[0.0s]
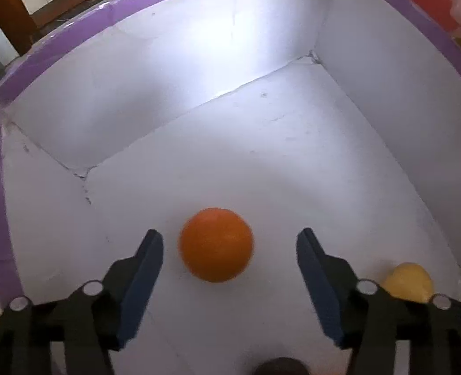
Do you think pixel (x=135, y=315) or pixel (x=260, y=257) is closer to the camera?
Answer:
That's pixel (x=135, y=315).
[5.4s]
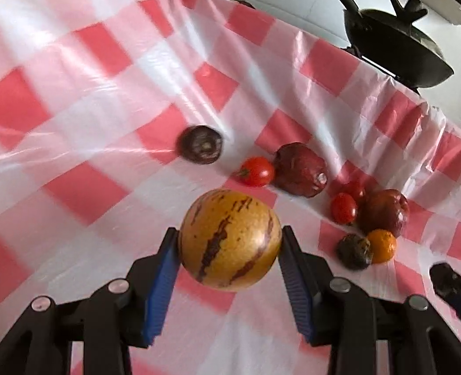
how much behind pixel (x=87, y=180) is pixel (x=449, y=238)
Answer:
Something like 9.6 cm.
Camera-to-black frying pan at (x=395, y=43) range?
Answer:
Roughly 39.8 cm from the viewpoint.
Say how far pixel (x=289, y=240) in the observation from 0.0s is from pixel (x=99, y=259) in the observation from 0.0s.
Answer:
Looks like 12.9 cm.
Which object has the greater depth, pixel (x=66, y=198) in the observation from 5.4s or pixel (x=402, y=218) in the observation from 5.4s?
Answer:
Pixel (x=402, y=218) in the observation from 5.4s, I'd say.
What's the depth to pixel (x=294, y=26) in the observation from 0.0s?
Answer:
It's roughly 18.4 cm from the lens.
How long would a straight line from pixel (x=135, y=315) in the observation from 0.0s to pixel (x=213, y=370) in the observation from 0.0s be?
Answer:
Roughly 12.2 cm in a straight line.
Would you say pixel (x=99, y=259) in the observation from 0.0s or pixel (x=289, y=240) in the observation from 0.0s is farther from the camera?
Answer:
Pixel (x=289, y=240) in the observation from 0.0s, I'd say.
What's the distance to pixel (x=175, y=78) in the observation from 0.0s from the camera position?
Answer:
It's about 17.0 cm away.
